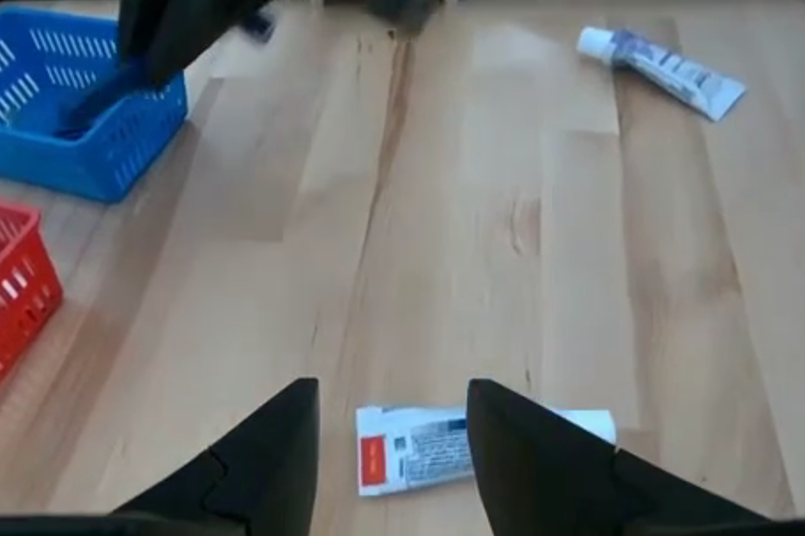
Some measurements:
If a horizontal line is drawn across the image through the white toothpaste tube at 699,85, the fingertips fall below it.
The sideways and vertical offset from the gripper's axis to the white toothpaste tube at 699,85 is 0.204 meters to the right and 0.066 meters up.
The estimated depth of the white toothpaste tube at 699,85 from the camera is 0.344 meters.
